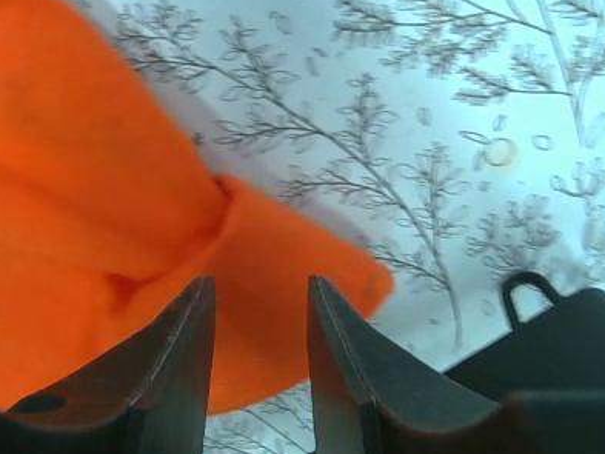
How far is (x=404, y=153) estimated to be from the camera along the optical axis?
0.615 ft

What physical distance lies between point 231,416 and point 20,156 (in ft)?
0.412

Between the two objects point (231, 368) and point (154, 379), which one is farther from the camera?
point (231, 368)

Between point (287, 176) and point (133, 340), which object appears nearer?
point (133, 340)

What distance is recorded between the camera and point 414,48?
0.567 ft

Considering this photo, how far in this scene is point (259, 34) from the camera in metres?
0.166

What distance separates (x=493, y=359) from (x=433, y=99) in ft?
0.267

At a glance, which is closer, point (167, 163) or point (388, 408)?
point (388, 408)

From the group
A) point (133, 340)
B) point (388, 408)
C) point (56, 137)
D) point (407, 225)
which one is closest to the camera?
point (388, 408)

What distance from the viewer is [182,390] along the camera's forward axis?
0.090 meters

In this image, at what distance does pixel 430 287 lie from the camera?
21.2 cm

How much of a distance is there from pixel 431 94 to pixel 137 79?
85mm

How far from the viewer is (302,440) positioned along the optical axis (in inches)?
9.41

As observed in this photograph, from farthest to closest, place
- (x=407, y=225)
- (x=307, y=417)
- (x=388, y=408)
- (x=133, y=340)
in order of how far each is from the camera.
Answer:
(x=307, y=417) → (x=407, y=225) → (x=133, y=340) → (x=388, y=408)

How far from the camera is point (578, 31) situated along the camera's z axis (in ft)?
0.578

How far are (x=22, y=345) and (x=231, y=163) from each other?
9.3cm

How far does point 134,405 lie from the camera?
0.070 meters

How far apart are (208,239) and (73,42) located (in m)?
0.066

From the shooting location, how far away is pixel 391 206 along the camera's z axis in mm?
195

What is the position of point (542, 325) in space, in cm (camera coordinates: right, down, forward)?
(7.3, 3.0, 18.8)

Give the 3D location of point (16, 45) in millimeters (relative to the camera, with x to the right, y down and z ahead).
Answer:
(-71, -45, 144)

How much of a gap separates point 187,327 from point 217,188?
7.6 centimetres

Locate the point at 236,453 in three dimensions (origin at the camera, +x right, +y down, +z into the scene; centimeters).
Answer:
(-2.6, 8.9, 23.8)
